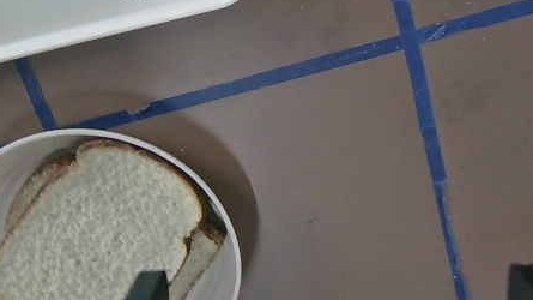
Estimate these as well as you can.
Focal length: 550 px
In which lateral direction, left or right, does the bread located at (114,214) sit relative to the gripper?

Left.

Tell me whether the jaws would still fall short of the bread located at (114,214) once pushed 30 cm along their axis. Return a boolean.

False

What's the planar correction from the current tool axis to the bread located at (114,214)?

12.7 cm to the left / 4.6 cm down.

